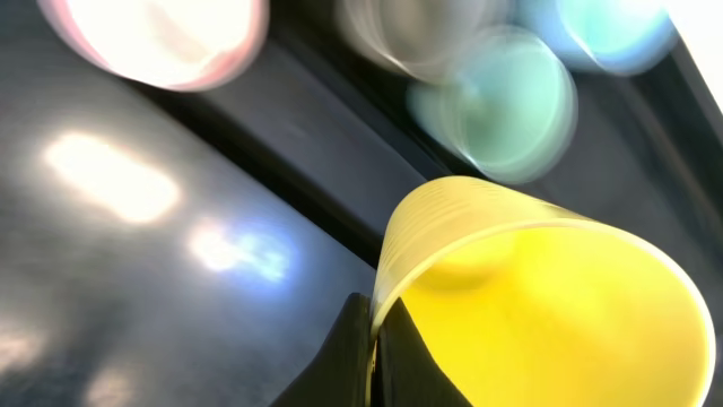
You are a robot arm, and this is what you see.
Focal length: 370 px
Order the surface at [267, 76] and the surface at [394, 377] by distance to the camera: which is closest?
the surface at [394, 377]
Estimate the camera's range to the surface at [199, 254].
around 26.6 cm
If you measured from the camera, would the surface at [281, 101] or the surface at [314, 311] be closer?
the surface at [281, 101]
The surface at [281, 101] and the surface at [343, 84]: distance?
around 4.6 cm
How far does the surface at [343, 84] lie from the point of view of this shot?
around 26.0 cm
